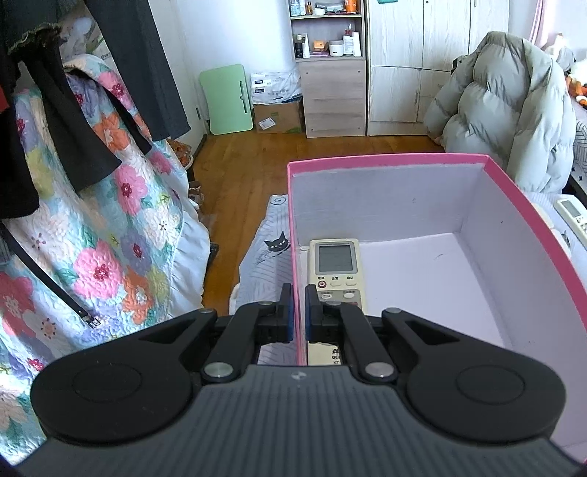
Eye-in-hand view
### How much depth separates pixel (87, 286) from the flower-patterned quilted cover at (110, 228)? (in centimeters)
15.3 centimeters

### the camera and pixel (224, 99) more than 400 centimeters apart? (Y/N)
N

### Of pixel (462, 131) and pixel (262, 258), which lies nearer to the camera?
pixel (262, 258)

